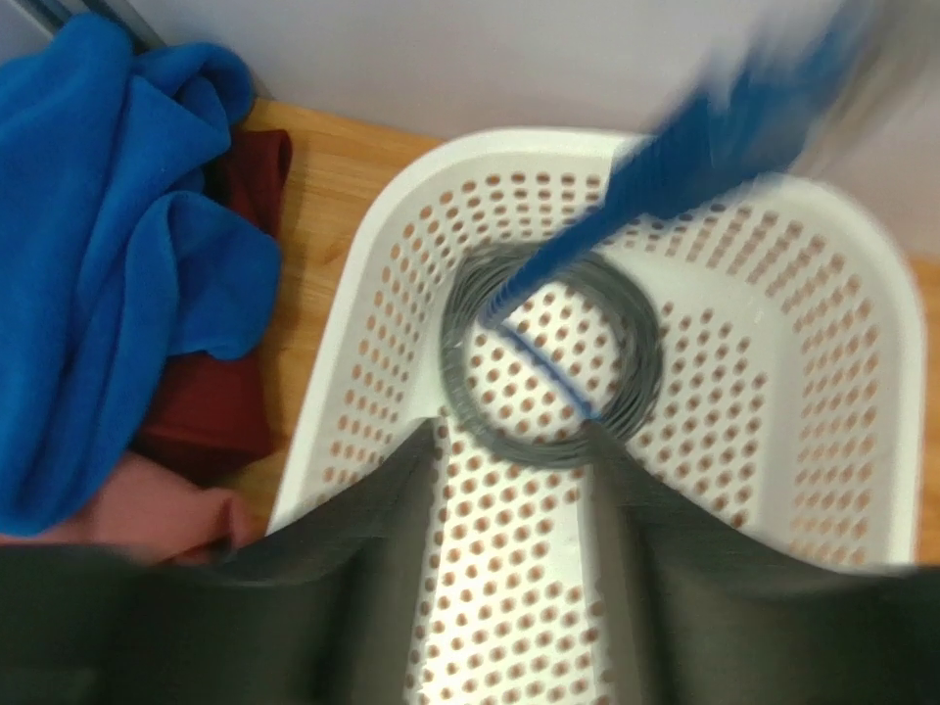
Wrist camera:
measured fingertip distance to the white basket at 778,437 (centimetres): 21.7
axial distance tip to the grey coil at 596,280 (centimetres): 16.8
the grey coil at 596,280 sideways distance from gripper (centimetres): right 4.2
